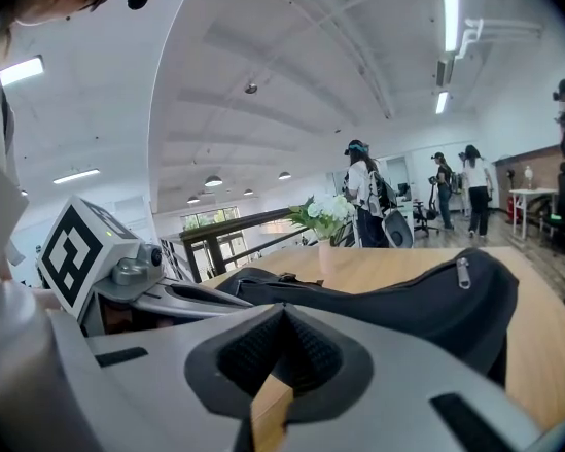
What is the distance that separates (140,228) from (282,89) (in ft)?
17.603

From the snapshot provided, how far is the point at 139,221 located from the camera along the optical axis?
12.368 feet

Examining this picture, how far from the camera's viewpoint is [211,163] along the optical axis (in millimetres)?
4651

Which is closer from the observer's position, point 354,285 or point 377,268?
point 354,285

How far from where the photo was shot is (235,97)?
8.850 feet

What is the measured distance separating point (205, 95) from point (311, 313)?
383.1 cm

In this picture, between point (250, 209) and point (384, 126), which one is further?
point (250, 209)

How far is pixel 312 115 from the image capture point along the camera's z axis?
393.4cm

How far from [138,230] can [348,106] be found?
23.246 ft

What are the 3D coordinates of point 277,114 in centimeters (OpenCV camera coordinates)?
(-14.1, -296.8, 366.0)

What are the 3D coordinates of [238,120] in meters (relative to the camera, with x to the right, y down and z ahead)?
(-1.149, -2.733, 3.543)

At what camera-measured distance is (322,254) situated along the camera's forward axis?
542 millimetres

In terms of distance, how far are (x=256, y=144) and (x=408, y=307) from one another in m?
5.527

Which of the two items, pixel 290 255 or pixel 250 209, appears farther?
pixel 250 209

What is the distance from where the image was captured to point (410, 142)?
370.3cm

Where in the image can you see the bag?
(417, 301)

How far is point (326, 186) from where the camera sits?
18.954ft

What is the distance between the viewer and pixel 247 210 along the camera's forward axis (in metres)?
6.051
